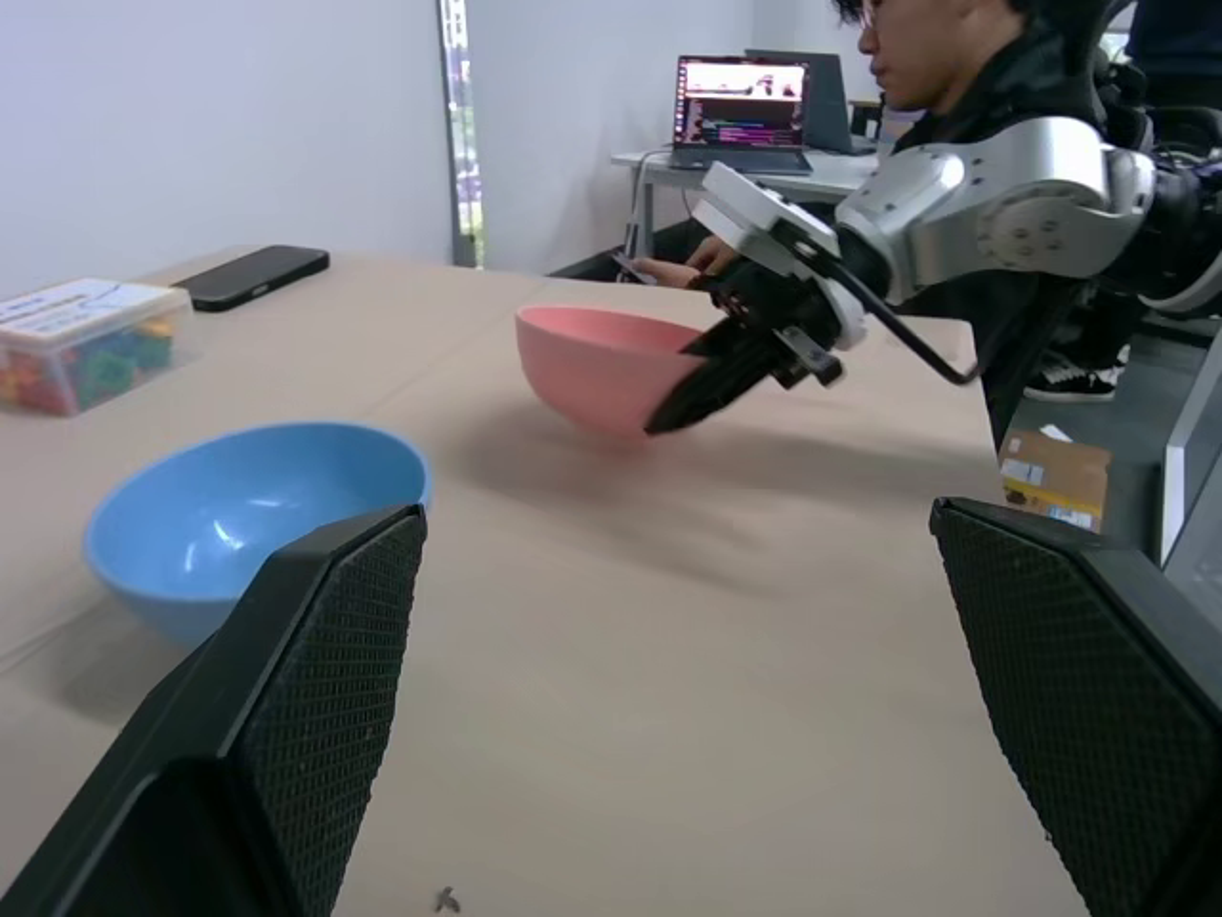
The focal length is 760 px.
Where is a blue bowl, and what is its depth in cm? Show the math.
Position in the image: (180, 539)
Edge pixels: (115, 592), (375, 430)
Apparent size = √((375 - 115)² + (592 - 430)²) = 306 px
True size ≈ 13.0 cm
Distance = focal length × true size / apparent size = 760 × 13.0 / 306 = 32.3 cm
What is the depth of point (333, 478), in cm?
36.7
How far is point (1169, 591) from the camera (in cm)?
6.8
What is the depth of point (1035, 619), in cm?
7.8
